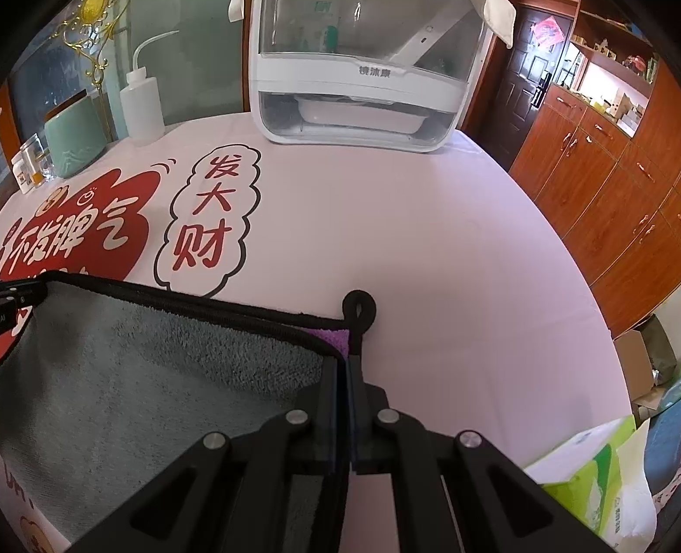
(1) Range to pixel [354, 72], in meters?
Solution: 0.207 meters
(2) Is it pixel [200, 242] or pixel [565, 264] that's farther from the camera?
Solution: pixel [565, 264]
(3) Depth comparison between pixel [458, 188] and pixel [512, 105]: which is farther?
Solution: pixel [512, 105]
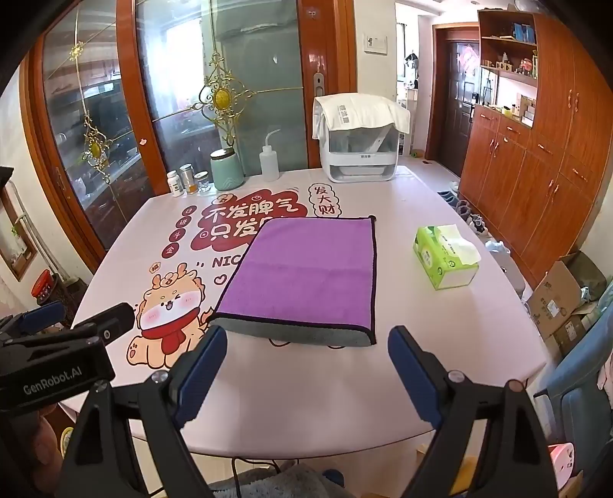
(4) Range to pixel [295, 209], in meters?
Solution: 0.656 meters
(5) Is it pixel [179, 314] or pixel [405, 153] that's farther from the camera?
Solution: pixel [405, 153]
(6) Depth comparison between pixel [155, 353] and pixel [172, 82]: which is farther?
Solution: pixel [172, 82]
